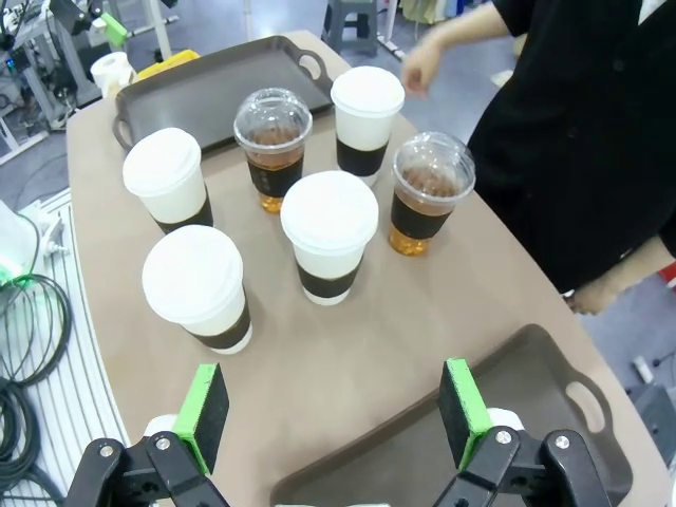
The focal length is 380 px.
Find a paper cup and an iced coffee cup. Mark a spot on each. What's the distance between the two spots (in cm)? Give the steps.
Paper cup: at (161, 169), depth ≈ 35.6 cm
Iced coffee cup: at (433, 168), depth ≈ 36.9 cm
Gap across the image ≈ 27.8 cm
Depth gap = 36.9 − 35.6 = 1.3 cm
Distance = √(gap across the image² + depth gap²) = √(27.8² + 1.3²) = 27.8 cm
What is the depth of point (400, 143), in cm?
62.0
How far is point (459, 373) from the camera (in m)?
0.118
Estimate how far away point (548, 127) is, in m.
0.482
